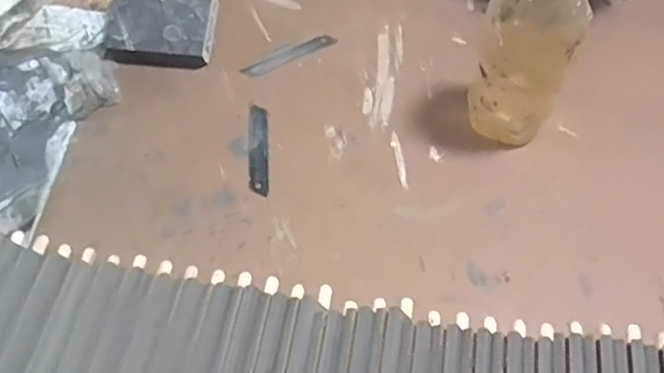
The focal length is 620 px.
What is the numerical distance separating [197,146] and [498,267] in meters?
0.284

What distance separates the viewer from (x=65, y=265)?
400 mm

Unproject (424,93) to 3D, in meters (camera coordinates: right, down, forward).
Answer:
(0.089, -0.089, 0.595)

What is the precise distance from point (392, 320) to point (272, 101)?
0.292 meters

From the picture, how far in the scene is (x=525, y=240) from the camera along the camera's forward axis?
51.3cm

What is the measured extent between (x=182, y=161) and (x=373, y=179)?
0.172 metres

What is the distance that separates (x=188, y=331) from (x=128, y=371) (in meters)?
0.040

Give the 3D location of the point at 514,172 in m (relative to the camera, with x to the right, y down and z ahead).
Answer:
(0.161, -0.012, 0.549)

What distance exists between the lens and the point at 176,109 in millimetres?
592

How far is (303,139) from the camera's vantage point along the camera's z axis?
57.3 cm

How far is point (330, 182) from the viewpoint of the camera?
546mm

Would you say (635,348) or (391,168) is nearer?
(635,348)

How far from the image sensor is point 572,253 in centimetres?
50.8

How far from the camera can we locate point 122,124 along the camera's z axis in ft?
1.906

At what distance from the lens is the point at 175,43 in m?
0.602

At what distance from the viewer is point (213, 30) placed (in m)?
0.613

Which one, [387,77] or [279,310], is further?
[387,77]

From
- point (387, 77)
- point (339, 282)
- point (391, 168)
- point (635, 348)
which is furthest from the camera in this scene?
point (387, 77)

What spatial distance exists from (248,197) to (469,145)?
0.666 ft

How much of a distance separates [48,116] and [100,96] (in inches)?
2.79

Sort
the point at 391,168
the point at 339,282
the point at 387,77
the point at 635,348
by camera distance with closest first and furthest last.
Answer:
the point at 635,348
the point at 339,282
the point at 391,168
the point at 387,77

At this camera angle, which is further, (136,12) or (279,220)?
(136,12)

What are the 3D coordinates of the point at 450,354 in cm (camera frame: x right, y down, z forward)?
(6.9, 9.7, 36.0)
